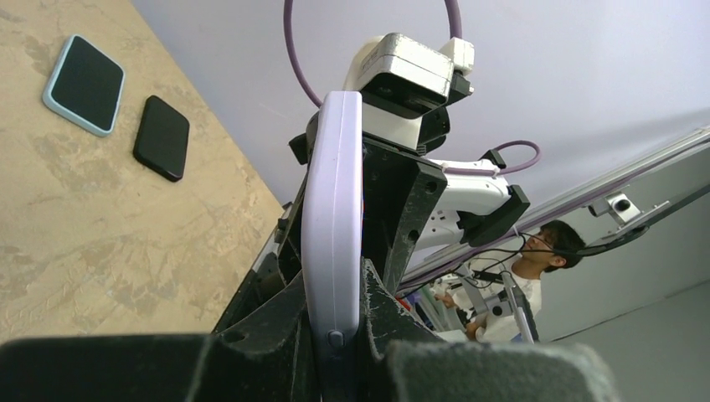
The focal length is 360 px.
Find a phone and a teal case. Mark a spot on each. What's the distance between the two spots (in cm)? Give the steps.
Phone: pixel (163, 130), depth ≈ 55.4 cm
Teal case: pixel (55, 106), depth ≈ 40.8 cm
Offset in the image plane ≈ 4.5 cm
Depth offset = 55.4 - 40.8 = 14.6 cm
Straight-line distance = √(offset in the image plane² + depth offset²) = √(4.5² + 14.6²) = 15.3 cm
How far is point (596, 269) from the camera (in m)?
2.632
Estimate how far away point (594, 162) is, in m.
0.756
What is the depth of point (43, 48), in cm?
44.5
